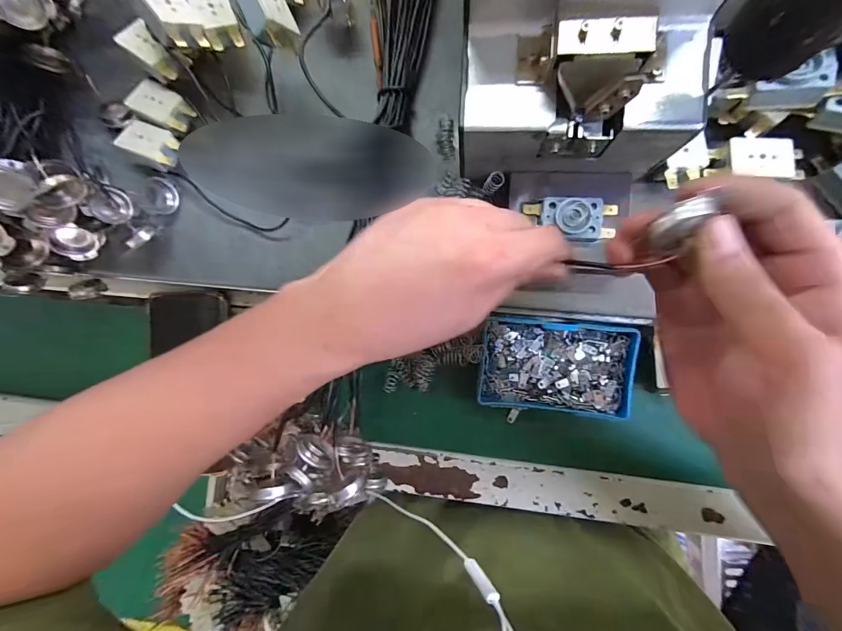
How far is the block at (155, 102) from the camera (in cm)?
29.0
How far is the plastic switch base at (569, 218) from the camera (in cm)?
24.4
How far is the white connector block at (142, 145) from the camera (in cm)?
29.3
